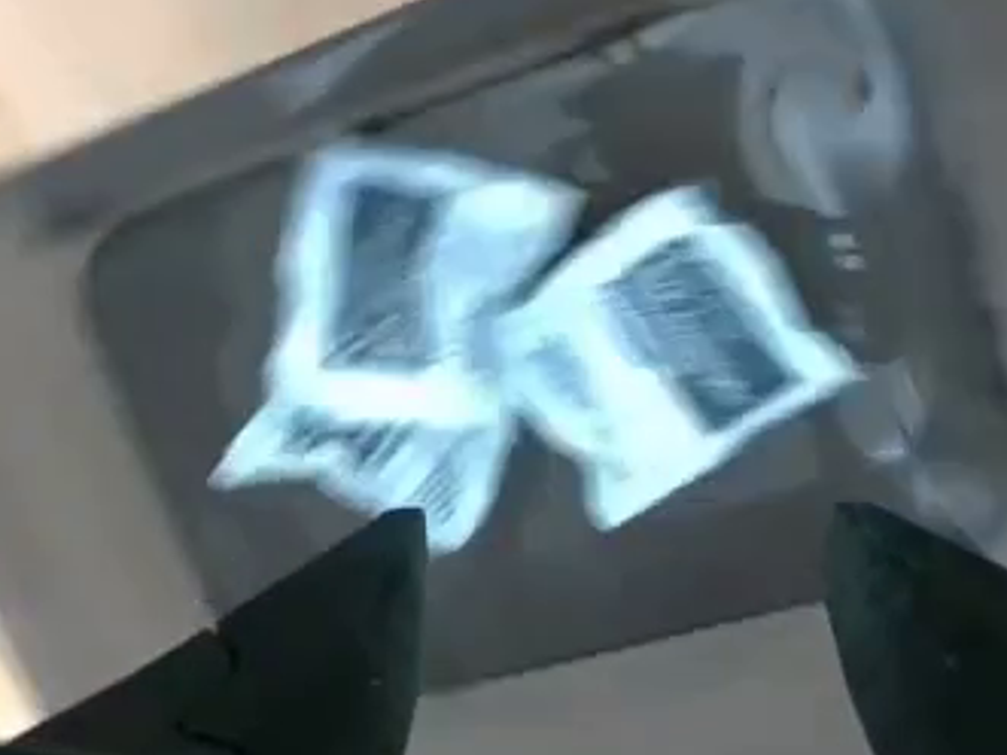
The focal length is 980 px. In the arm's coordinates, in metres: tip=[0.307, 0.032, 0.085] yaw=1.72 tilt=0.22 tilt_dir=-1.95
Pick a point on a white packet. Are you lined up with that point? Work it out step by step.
White packet: at (661, 351)
Spot straight below the gripper: (666, 378)
Gap right in the picture ≈ 0.000 m
Gap up in the picture ≈ 0.004 m
Picture right, in the arm's axes = (cos(yaw), sin(yaw)) = (cos(1.72), sin(1.72)) = (-0.149, 0.989)
Picture up, in the arm's axes = (-sin(yaw), cos(yaw)) = (-0.989, -0.149)
Move = gap right × picture right + gap up × picture up = 0.000 × (-0.149, 0.989) + 0.004 × (-0.989, -0.149) = (-0.004, -0.001) m
New position = tip + move = (0.307, 0.032) + (-0.004, -0.001) = (0.303, 0.031) m
Distance to move = √((-0.004)² + (-0.001)²) = 0.004 m
Lined up (within 0.02 m)? 0.004 < 0.02, so yes
